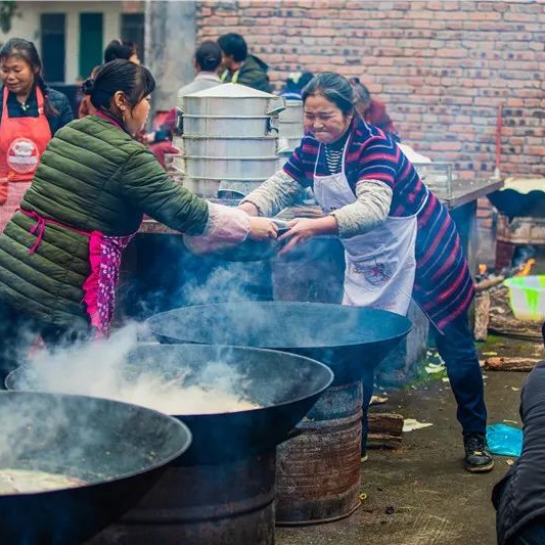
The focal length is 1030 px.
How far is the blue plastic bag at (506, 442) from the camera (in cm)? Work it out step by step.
Opposite edges: (486, 438), (523, 438)
Actual size ≈ 20.0 cm
Size in the image = 523 - 486 = 37 px
Distance = focal length × actual size / size in the image = 1030 × 20.0 / 37 = 556.8 cm
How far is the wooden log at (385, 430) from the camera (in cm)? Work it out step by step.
Opposite edges: (368, 431), (403, 431)
Actual size ≈ 18.7 cm
Size in the image = 403 - 368 = 35 px
Distance = focal length × actual size / size in the image = 1030 × 18.7 / 35 = 550.3 cm
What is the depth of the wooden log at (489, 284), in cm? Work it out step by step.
Opposite edges: (474, 289), (505, 276)
Actual size ≈ 27.7 cm
Size in the image = √((505 - 474)² + (289 - 276)²) = 34 px
Distance = focal length × actual size / size in the image = 1030 × 27.7 / 34 = 839.1 cm
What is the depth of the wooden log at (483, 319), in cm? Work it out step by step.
Opposite edges: (482, 291), (480, 341)
Actual size ≈ 39.0 cm
Size in the image = √((482 - 480)² + (341 - 291)²) = 50 px
Distance = focal length × actual size / size in the image = 1030 × 39.0 / 50 = 803.4 cm
